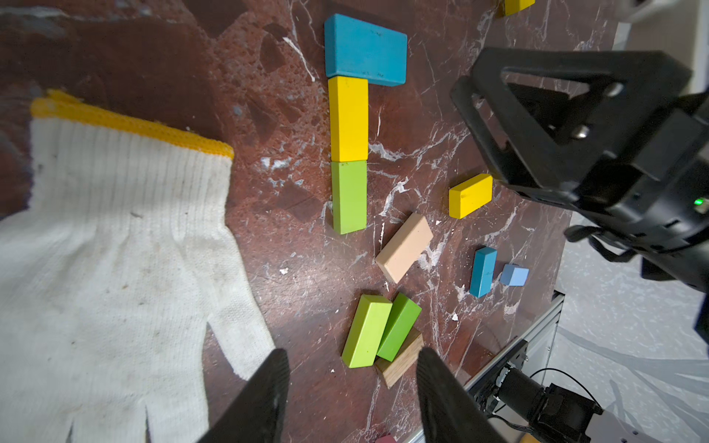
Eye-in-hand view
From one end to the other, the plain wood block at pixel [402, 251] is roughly six centimetres.
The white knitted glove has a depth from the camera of twelve centimetres.
